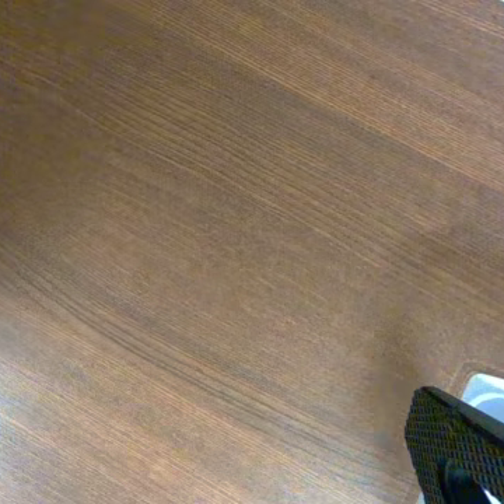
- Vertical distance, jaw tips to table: 30.2 centimeters
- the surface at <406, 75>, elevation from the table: 0.0 centimeters
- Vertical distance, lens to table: 39.8 centimeters
